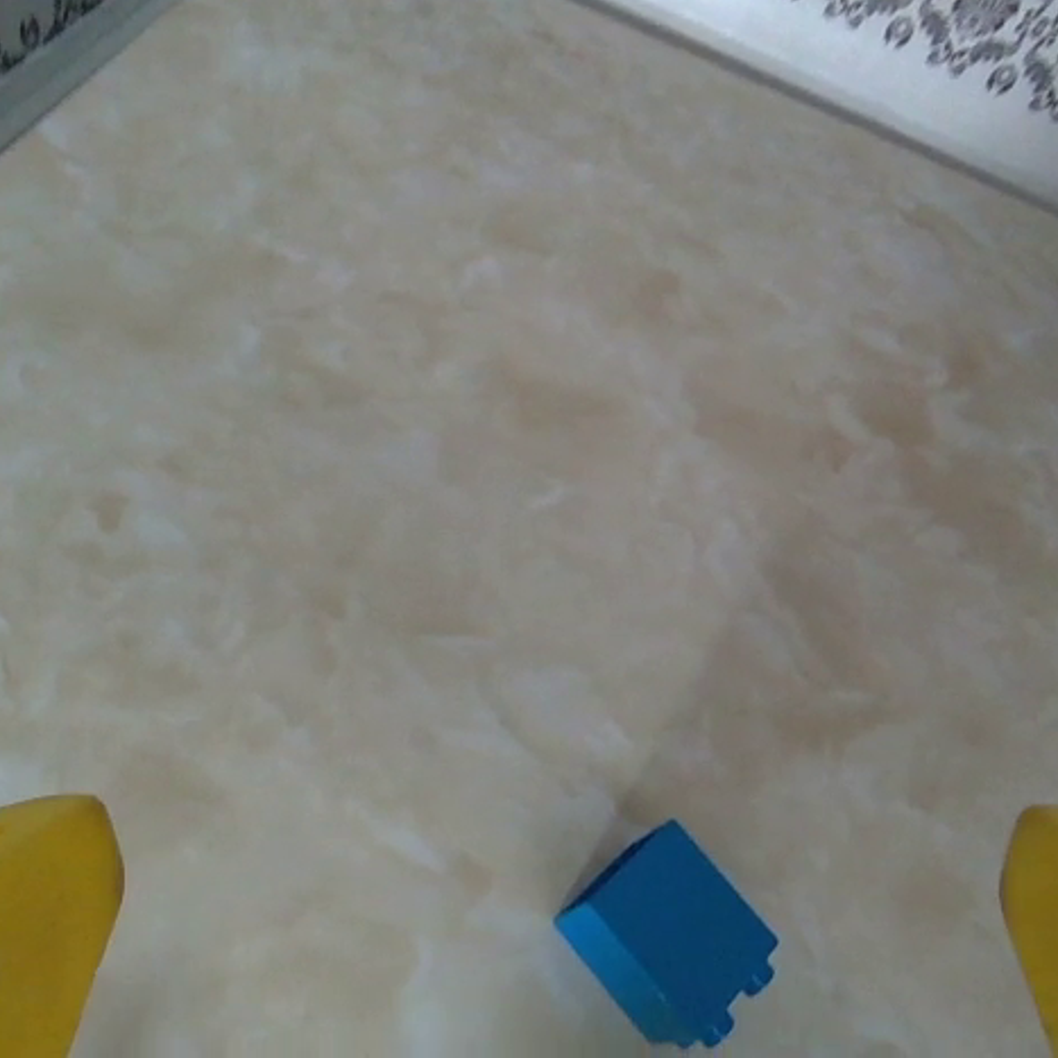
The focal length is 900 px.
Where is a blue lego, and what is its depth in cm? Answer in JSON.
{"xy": [662, 927], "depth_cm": 20.8}
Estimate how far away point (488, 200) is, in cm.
37.3
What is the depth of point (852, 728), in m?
0.287
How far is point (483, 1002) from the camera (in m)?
0.219
